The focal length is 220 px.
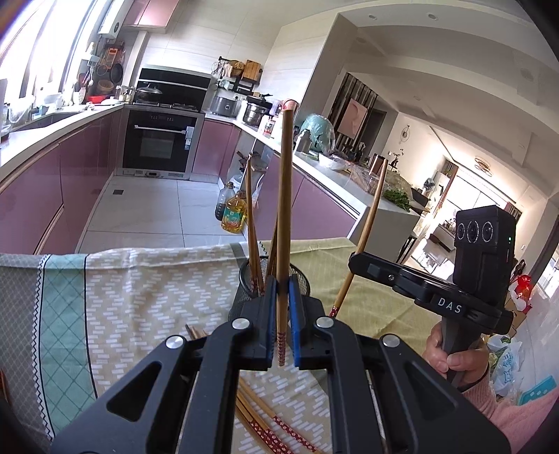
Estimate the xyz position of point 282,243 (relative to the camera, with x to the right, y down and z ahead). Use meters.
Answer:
(0.001, 0.009, 0.114)

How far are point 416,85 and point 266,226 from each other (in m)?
3.093

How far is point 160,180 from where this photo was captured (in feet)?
6.743

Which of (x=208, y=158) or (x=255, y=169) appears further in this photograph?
(x=208, y=158)

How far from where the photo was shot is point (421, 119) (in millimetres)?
3334

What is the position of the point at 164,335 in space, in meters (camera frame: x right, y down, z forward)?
(-0.148, 0.138, 0.217)

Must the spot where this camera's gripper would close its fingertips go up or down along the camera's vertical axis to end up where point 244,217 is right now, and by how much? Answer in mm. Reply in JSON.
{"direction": "up", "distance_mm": 107}

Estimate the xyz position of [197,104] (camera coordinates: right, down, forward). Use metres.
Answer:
(-0.980, -1.438, 2.117)

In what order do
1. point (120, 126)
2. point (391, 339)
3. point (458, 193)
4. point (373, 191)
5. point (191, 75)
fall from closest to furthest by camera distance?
point (391, 339), point (373, 191), point (120, 126), point (191, 75), point (458, 193)

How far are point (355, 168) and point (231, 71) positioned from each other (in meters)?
2.126

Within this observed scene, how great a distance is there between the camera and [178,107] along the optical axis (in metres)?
1.823

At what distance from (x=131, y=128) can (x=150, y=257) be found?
2.090 meters

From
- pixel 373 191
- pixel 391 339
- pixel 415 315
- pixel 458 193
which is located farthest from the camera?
pixel 458 193

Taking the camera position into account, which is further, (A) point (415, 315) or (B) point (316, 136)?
(B) point (316, 136)

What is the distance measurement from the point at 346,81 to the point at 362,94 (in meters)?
0.501

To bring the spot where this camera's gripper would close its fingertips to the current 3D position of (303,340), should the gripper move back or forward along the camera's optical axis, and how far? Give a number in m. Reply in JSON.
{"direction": "back", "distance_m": 0.058}

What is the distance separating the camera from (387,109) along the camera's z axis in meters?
3.725

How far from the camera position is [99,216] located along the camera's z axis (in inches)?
48.69

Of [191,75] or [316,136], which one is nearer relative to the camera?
[316,136]

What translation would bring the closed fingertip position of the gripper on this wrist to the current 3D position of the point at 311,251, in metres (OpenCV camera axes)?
(0.072, 0.026, 0.375)

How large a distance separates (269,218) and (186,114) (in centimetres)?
144.9

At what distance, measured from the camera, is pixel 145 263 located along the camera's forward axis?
0.930ft

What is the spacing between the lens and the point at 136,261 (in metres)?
0.277

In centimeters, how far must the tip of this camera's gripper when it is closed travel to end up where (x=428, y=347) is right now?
18.3

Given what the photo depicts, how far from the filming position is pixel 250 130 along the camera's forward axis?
1686mm

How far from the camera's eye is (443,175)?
5.422 metres

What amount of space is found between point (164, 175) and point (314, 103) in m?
1.722
